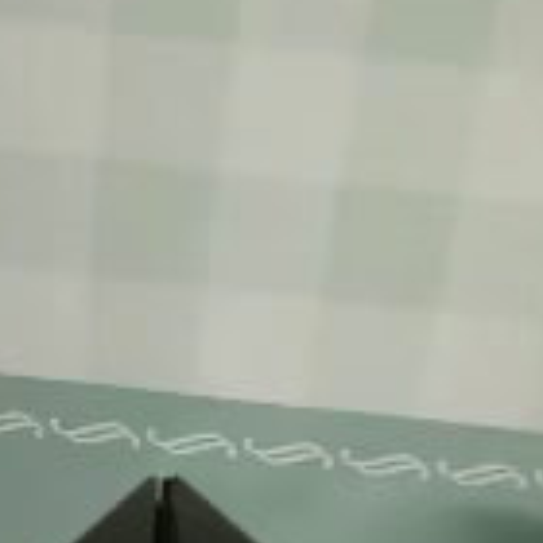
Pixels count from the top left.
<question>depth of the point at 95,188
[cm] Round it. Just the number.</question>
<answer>30</answer>
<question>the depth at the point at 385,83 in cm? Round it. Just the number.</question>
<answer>30</answer>
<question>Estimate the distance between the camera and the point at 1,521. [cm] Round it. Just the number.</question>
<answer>34</answer>
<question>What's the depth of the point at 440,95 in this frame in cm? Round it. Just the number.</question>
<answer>31</answer>
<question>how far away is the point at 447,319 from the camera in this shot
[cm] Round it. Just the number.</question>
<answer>32</answer>
